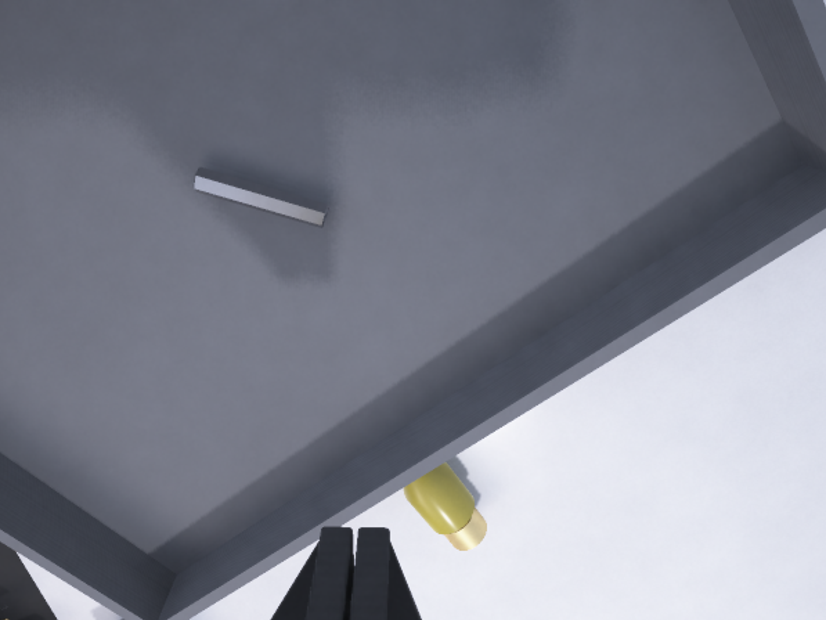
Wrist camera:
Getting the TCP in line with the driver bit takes 1.0 inches left and 2.6 inches up.
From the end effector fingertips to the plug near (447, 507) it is 2.5 inches.
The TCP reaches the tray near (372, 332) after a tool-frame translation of 0.0 inches right, 0.9 inches up and 2.4 inches forward.
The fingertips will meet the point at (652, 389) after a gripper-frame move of 3.6 inches right, 0.0 inches up and 2.6 inches forward.
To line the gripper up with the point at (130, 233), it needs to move 2.5 inches left.
